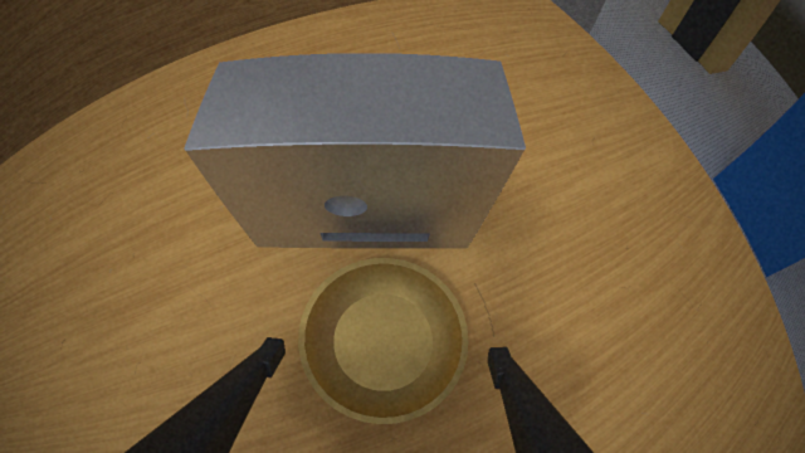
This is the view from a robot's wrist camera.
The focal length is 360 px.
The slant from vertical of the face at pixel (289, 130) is 90 deg.
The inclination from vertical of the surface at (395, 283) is 50 deg.
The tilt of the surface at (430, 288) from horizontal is 53 deg.
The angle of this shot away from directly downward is 25 deg.
